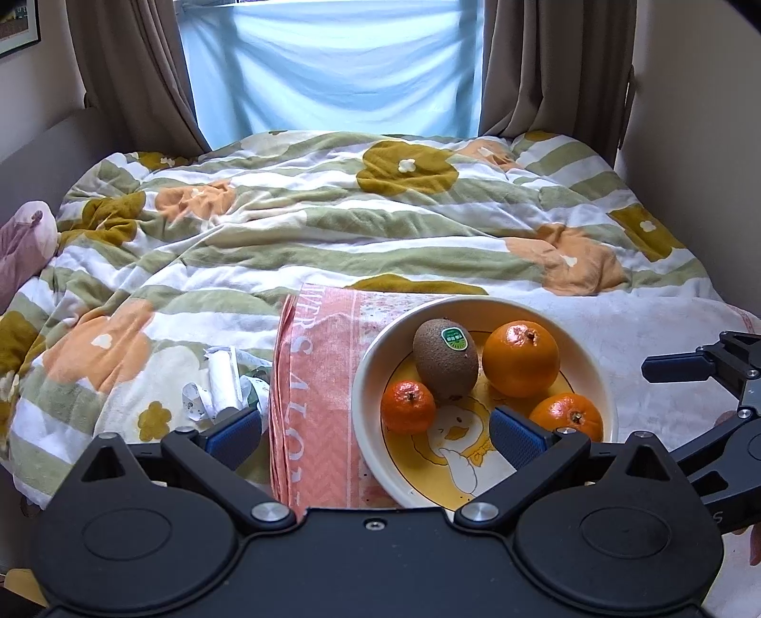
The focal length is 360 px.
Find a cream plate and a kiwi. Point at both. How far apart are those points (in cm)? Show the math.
Cream plate: at (447, 464), depth ~ 23.3 cm
Kiwi: at (445, 352), depth ~ 24.9 cm
Offset across the image ~ 7.8 cm
Depth offset = 24.9 - 23.3 = 1.6 cm
Distance = sqrt(offset across the image**2 + depth offset**2) = sqrt(7.8**2 + 1.6**2) = 8.0 cm
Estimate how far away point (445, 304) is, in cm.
29.5
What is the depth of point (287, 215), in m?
0.748
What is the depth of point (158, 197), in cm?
78.3
